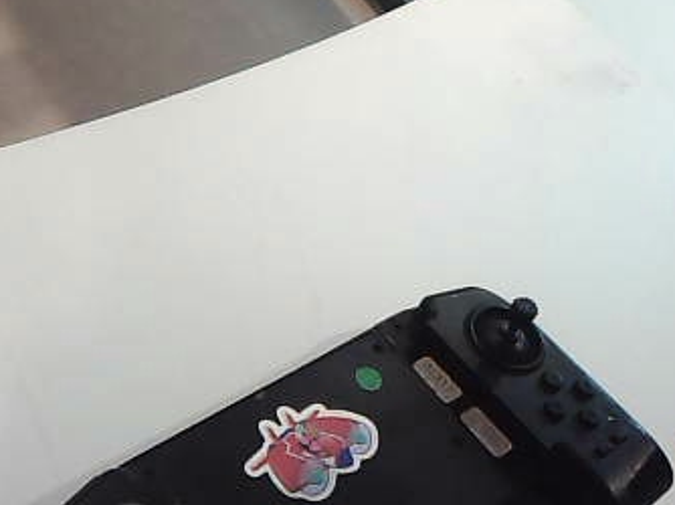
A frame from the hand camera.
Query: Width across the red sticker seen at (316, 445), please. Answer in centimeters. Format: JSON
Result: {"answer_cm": 3.6}
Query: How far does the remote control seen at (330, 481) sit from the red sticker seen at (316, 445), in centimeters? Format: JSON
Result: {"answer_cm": 1.4}
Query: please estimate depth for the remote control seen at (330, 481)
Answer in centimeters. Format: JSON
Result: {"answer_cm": 31.1}
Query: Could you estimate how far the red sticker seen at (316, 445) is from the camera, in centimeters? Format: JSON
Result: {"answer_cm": 32.0}
